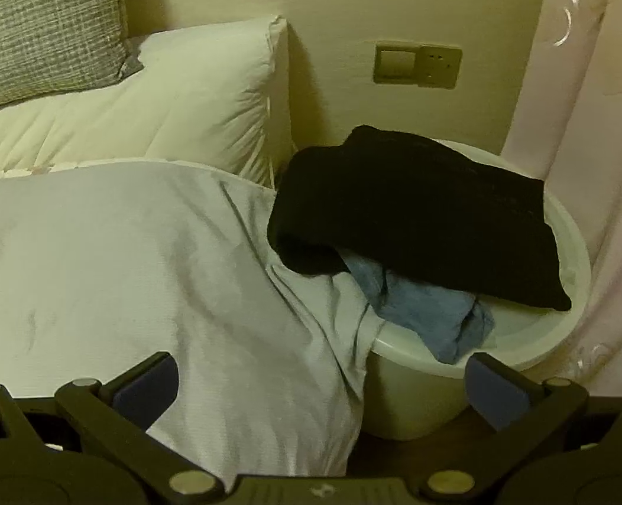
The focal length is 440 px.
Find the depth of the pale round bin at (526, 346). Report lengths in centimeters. about 51.6 cm
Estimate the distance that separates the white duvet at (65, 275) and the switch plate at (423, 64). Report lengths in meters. about 0.693 m
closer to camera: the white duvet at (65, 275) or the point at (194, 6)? the white duvet at (65, 275)
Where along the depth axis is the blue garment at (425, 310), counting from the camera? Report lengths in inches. about 19.4 in
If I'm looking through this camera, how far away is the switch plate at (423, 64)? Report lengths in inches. about 29.5 in
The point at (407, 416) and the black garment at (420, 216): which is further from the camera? the point at (407, 416)
